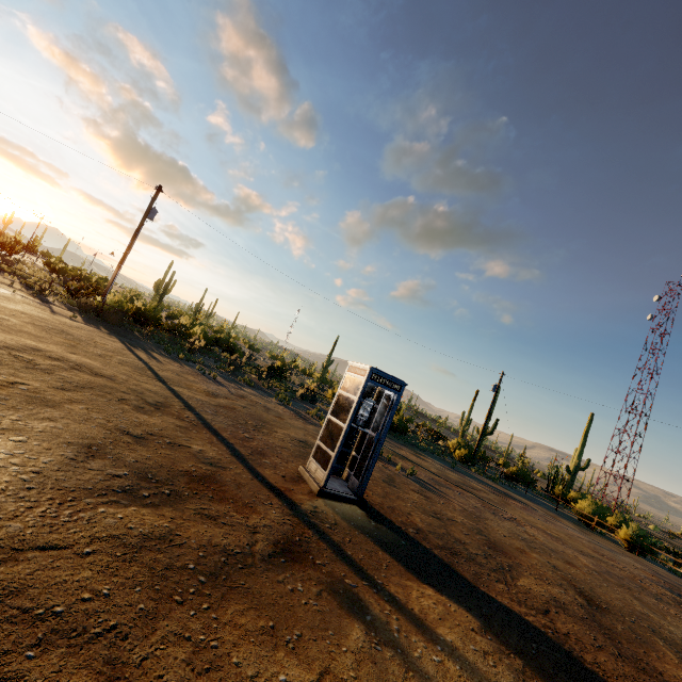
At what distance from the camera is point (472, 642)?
12.8ft

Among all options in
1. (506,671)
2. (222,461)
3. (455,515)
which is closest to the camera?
(506,671)

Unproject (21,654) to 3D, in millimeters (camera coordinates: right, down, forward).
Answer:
(-1849, 1818, 1976)

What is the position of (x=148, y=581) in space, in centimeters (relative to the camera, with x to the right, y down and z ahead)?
(-162, 203, 288)

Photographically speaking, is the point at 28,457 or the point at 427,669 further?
the point at 28,457

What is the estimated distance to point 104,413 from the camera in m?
6.02

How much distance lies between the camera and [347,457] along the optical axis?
7.94 metres

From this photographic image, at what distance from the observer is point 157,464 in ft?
16.6

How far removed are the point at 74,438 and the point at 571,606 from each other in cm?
897

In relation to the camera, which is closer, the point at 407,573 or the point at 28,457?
the point at 28,457

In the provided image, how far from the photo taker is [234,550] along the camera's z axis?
379 cm

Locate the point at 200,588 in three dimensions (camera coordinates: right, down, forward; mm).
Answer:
(-1254, 2218, 3053)

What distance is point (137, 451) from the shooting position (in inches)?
204

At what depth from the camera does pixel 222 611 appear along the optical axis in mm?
2900

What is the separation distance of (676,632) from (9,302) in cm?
2094

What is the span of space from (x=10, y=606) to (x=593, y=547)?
18344 mm

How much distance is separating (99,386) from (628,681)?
1013cm

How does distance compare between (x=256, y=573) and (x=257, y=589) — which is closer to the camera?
(x=257, y=589)

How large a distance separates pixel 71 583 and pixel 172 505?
5.45 ft

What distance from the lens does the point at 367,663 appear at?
9.84 ft

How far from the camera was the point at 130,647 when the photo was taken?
2.26 meters

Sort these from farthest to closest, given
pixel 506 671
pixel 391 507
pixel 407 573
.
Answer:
pixel 391 507 → pixel 407 573 → pixel 506 671

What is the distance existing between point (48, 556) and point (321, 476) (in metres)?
4.68
